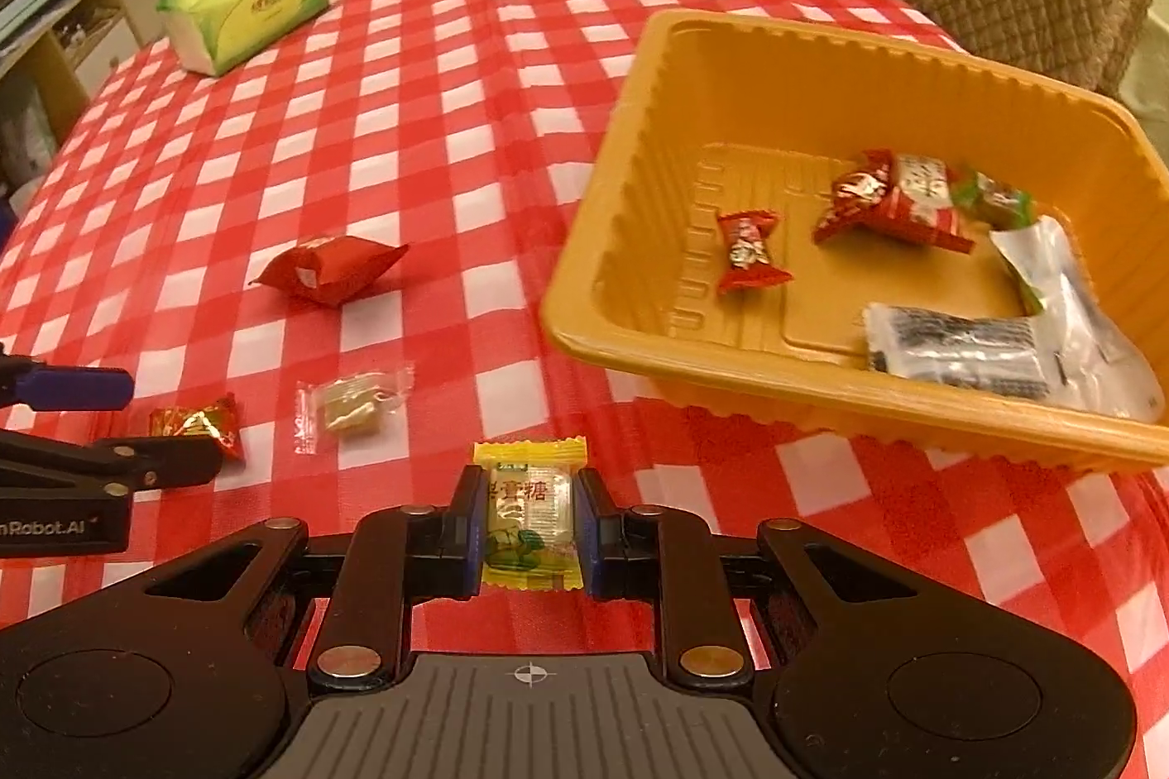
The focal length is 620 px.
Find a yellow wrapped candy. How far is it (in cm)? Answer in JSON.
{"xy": [529, 516], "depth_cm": 12.6}
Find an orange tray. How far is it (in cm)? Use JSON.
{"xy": [614, 225], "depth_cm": 18.7}
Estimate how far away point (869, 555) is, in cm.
7.6
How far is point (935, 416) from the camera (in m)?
0.130
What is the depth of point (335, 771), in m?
0.041
